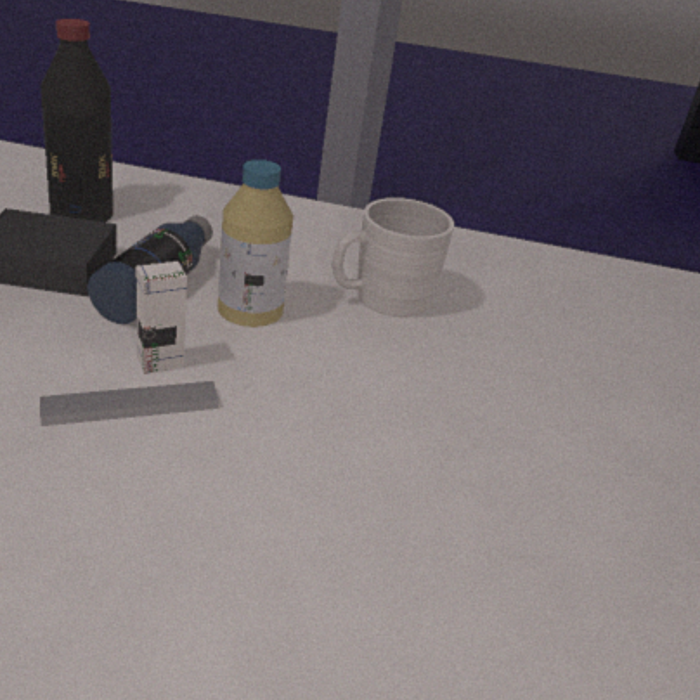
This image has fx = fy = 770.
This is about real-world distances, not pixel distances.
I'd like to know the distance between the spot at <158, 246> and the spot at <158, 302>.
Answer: 0.12 m
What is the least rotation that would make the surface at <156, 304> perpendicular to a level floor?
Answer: 0 degrees
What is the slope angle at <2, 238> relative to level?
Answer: 0 degrees
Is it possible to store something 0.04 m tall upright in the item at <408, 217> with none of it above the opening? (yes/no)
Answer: Yes
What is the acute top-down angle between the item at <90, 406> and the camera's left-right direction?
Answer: 19 degrees
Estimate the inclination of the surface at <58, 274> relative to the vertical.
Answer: 0 degrees
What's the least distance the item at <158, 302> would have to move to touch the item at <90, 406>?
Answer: 0.03 m
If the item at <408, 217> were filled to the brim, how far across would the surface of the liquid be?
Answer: 0.07 m
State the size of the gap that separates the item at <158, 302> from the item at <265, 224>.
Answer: 0.06 m
